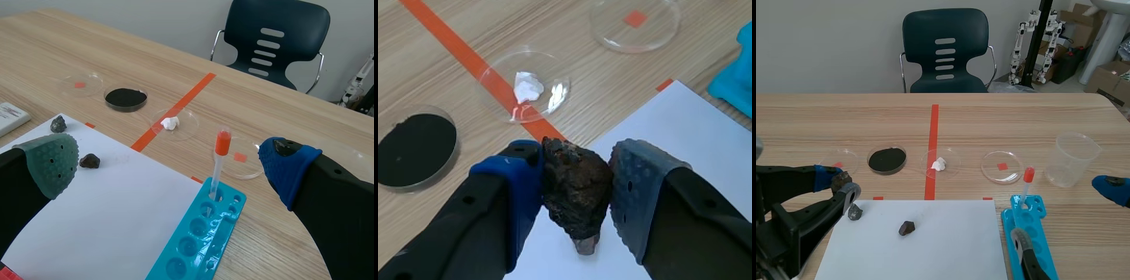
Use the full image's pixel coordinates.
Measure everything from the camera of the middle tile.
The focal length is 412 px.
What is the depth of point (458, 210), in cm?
9.7
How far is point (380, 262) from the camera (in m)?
0.32
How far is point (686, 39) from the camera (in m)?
0.40
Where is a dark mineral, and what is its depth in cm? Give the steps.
Pixel: (572, 203)
Edge pixels: (543, 196), (611, 196)
Apparent size = 611 - 543 = 68 px
Actual size ≈ 2.3 cm
Depth = focal length * actual size / apparent size = 412 * 2.3 / 68 = 13.9 cm
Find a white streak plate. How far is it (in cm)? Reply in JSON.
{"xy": [694, 144], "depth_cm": 33.7}
